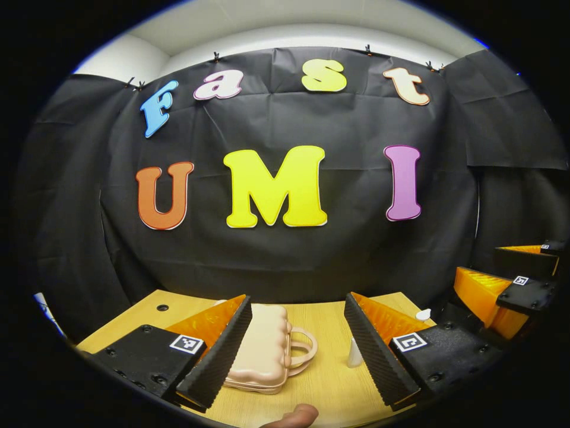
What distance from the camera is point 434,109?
0.482 metres

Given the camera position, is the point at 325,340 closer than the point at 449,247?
Yes

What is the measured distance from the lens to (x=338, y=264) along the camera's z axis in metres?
0.576

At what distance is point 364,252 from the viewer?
56.9 cm

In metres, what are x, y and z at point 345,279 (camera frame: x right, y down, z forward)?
(0.202, 0.252, 0.582)

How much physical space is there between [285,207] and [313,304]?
392mm

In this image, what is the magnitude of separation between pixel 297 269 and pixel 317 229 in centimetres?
16.2

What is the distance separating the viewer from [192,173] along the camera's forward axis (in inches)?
23.52

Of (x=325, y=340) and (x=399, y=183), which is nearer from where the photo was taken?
(x=325, y=340)

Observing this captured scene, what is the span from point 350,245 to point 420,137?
1.760ft

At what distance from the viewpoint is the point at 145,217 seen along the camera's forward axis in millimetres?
608

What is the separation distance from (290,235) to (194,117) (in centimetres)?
63.5

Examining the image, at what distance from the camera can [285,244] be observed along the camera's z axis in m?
0.576

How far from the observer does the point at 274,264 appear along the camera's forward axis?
0.581 metres

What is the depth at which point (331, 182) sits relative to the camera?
562 millimetres

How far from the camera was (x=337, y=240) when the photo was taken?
1.857ft

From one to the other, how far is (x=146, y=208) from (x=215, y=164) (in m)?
0.357

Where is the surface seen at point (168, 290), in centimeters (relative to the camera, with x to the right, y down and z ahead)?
(-51.4, 36.7, 64.0)

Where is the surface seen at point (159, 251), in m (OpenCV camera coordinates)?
(-0.497, 0.163, 0.609)

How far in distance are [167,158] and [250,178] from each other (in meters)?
0.374
